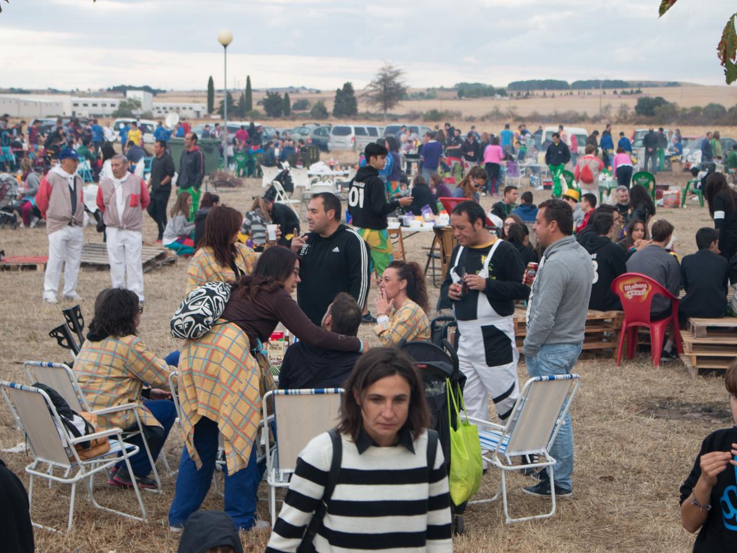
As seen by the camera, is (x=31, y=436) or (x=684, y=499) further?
(x=31, y=436)

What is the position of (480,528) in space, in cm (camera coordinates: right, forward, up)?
(62, 484, -140)

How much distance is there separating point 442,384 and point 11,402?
2407mm

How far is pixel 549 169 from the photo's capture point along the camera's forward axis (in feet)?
80.4

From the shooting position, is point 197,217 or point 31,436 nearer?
point 31,436

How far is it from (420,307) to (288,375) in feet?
3.61

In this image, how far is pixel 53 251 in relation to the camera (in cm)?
1064

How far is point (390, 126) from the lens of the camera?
38.3 meters

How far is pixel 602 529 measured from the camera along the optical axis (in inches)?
192

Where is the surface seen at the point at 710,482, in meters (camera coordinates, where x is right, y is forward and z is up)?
(1.03, 2.62, -0.62)

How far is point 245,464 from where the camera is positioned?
453 cm

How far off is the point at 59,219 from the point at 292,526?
8.87 metres

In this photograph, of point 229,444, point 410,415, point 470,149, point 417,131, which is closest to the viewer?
point 410,415

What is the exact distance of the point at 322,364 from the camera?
470 centimetres

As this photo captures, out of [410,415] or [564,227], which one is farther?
[564,227]

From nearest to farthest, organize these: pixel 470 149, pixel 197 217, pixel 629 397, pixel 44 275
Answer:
pixel 629 397, pixel 197 217, pixel 44 275, pixel 470 149

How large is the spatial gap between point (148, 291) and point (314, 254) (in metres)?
5.79

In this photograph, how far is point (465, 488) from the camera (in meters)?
4.38

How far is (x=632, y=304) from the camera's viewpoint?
828 cm

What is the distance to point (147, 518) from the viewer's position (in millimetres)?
4965

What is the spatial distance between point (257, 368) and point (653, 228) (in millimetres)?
5330

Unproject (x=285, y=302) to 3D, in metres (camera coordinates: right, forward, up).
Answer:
(-0.43, 4.50, -0.13)

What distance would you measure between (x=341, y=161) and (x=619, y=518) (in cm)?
3060
